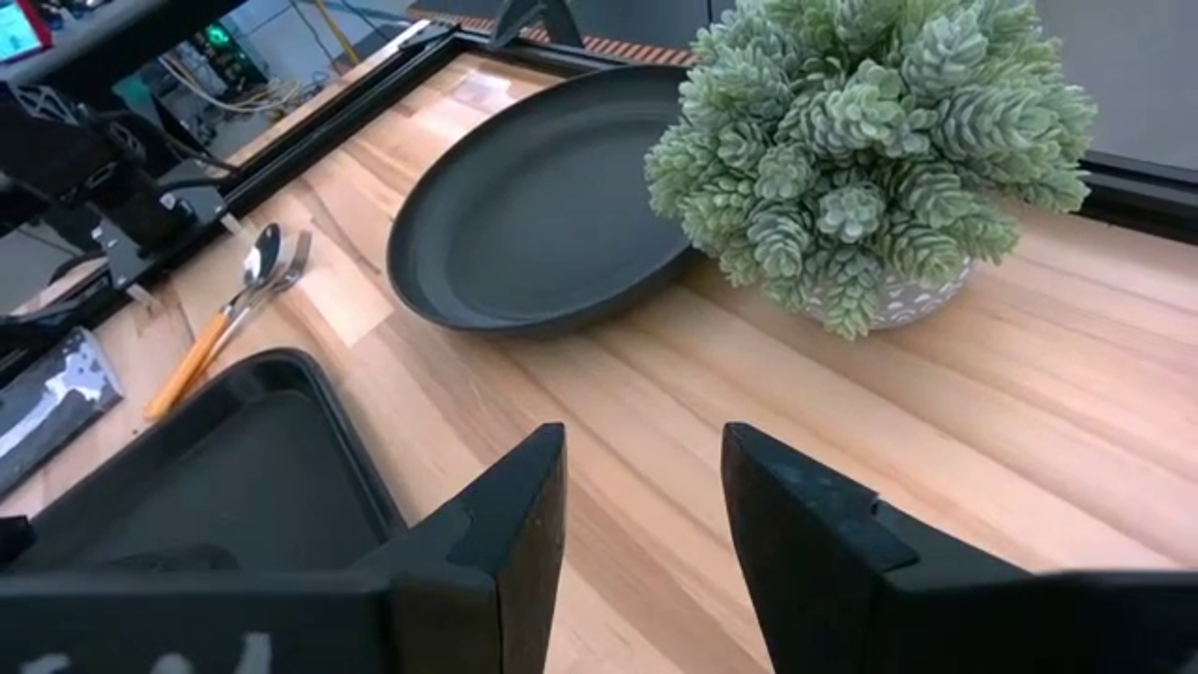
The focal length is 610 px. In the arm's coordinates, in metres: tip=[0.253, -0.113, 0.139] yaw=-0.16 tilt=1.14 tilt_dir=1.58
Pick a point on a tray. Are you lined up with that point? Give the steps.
Tray: at (248, 480)
Going straight down, the gripper lands at: (777, 666)
Gap right in the image ≈ -0.288 m
Gap up in the image ≈ 0.126 m
Image right, in the arm's axes = (cos(yaw), sin(yaw)) = (cos(-0.16), sin(-0.16)) = (0.987, -0.159)
Image up, in the arm's axes = (-sin(yaw), cos(yaw)) = (0.159, 0.987)
Move = gap right * image right + gap up * image up = -0.288 * (0.987, -0.159) + 0.126 * (0.159, 0.987) = (-0.264, 0.170) m
New position = tip + move = (0.253, -0.113) + (-0.264, 0.170) = (-0.011, 0.057) m
Length of the move = sqrt((-0.264)^2 + 0.170^2) = 0.314 m
Lined up (within 0.02 m)? 0.314 >= 0.02, so no
